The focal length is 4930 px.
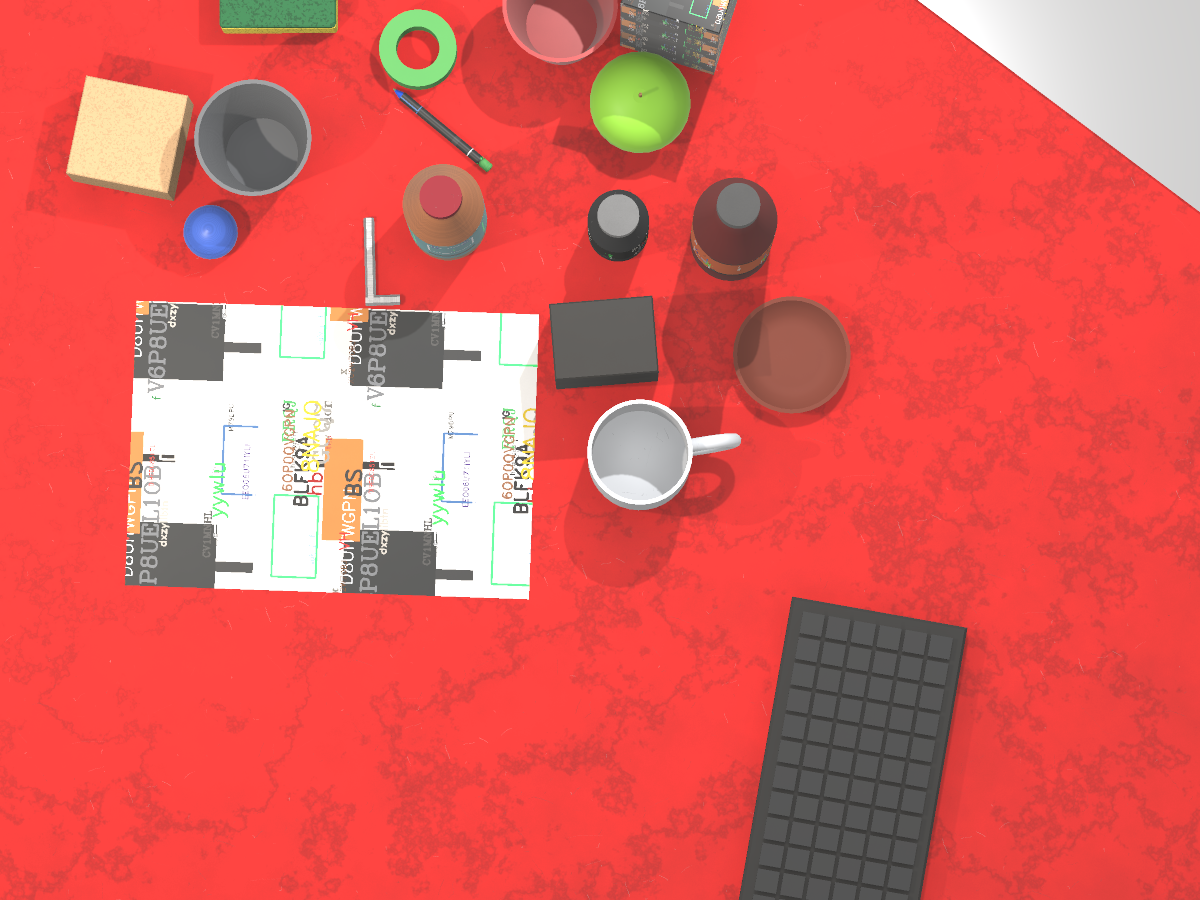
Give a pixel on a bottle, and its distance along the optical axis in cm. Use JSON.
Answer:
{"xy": [733, 229], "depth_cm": 343.1}

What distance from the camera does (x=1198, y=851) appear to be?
360.5cm

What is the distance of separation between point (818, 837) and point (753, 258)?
0.430m

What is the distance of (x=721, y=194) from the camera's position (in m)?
3.405

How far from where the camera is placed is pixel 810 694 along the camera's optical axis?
359.6cm

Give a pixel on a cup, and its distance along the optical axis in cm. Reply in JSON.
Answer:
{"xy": [252, 137], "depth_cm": 363.7}

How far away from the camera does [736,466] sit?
3.624 m

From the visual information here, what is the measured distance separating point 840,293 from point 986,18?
2.881 ft

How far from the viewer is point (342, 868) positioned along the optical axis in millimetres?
3606

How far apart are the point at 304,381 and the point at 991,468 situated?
0.510 metres

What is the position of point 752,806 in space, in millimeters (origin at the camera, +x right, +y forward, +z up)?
(112, 3608, -261)

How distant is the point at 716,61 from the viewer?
3596 millimetres

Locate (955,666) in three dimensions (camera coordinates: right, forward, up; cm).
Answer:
(26.0, 360.0, -15.8)

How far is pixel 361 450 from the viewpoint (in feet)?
11.896

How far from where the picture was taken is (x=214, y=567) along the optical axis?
3.620m

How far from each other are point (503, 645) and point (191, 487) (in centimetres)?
25.7
